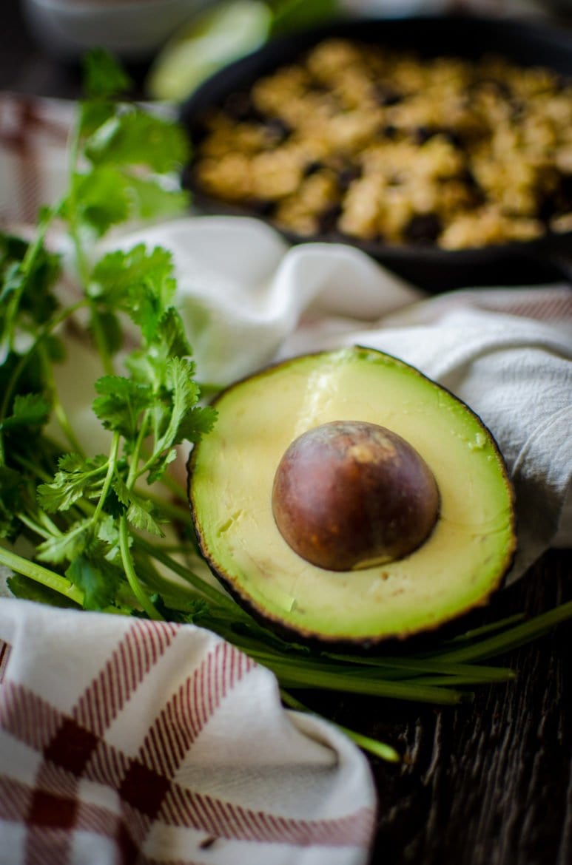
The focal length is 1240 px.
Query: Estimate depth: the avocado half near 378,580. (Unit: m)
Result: It's 0.294 m away.
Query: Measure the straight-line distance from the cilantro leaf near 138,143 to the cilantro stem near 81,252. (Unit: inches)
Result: approx 1.8 in
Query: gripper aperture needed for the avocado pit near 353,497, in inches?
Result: I'd put it at 1.6 in.
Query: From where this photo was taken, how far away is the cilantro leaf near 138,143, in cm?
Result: I'd say 39.7 cm.
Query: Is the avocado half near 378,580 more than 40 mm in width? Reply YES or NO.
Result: YES
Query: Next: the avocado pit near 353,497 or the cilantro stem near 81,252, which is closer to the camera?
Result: The avocado pit is closer to the camera.
